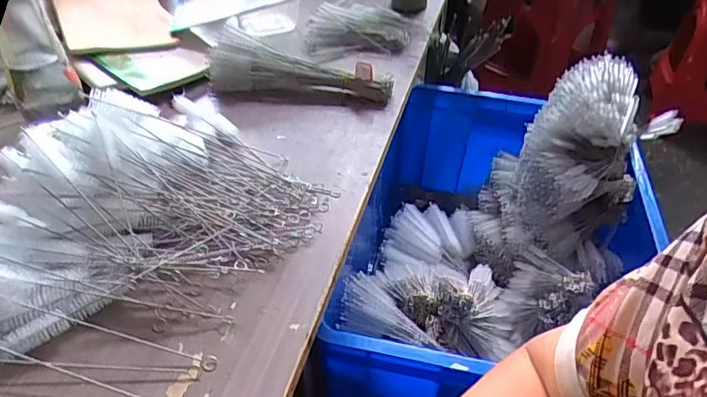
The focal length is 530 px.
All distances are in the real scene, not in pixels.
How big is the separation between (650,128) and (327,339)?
507 millimetres

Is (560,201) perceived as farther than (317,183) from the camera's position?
Yes

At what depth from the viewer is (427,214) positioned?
94.2 cm

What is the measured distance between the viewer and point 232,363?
0.385 meters

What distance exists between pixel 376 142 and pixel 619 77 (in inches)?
15.53

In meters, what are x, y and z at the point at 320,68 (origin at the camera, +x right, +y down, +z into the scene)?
(-0.041, -0.164, 0.665)

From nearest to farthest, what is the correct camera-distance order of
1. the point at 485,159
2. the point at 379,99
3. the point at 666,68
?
the point at 379,99 < the point at 485,159 < the point at 666,68

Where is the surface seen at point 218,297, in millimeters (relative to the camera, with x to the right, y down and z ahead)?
(-109, 81, 428)

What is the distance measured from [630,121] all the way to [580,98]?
0.075 metres

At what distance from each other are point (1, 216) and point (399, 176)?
0.872 m

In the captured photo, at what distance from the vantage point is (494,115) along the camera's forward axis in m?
0.970

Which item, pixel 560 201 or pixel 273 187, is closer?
pixel 273 187

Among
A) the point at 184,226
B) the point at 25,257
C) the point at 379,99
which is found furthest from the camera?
the point at 379,99

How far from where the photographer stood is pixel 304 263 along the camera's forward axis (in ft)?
1.517

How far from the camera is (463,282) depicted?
74.6cm

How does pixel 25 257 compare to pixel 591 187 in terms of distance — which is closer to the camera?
pixel 25 257

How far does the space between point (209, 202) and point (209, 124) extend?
0.149m

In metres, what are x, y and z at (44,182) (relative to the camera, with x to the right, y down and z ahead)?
(-0.254, -0.013, 0.434)

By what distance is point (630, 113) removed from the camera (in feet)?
2.282

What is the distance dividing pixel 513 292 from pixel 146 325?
51.6cm

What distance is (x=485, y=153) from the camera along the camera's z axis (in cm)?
110.3

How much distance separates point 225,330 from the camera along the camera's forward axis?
15.94 inches

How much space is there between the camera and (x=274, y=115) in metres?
0.640
